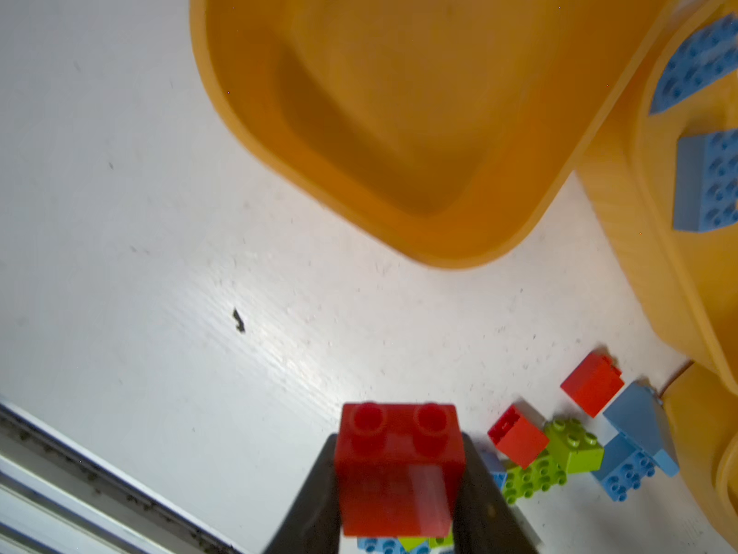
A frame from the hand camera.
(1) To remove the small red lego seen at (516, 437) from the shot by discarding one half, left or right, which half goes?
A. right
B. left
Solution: A.
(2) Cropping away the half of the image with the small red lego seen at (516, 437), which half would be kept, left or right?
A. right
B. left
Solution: B.
